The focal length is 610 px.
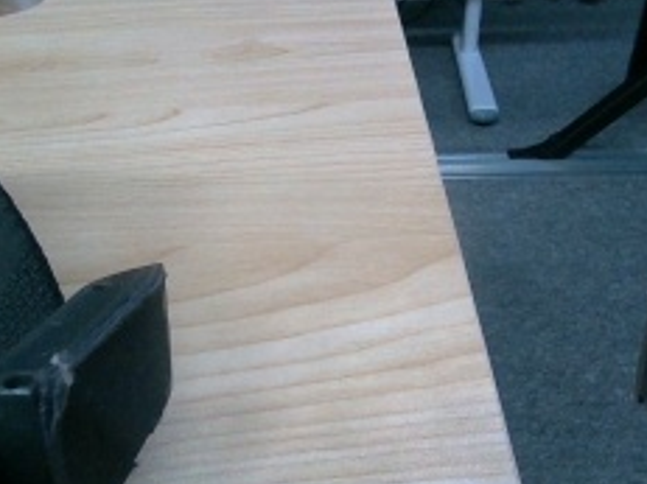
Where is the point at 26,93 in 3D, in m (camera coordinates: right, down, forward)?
(-0.143, -0.071, 0.301)

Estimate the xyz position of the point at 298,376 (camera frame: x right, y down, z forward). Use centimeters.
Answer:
(-0.7, 3.5, 15.9)

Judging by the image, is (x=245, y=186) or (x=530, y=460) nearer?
(x=245, y=186)

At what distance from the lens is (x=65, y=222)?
0.711 feet

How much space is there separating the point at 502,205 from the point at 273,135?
43.22 inches

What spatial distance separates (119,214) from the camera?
21.9 cm

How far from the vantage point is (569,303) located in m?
1.049

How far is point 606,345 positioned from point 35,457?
1.047 meters

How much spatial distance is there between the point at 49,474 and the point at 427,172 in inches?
7.28

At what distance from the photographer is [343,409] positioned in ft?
0.492

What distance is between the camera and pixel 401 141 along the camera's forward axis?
248mm

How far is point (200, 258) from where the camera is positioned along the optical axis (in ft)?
0.646

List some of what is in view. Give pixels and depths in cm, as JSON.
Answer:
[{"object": "floor", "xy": [583, 407], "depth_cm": 88.7}]

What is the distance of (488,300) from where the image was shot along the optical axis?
107.0cm

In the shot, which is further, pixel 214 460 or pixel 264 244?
pixel 264 244

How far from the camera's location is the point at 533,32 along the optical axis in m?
1.985

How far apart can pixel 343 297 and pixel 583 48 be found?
1973 mm
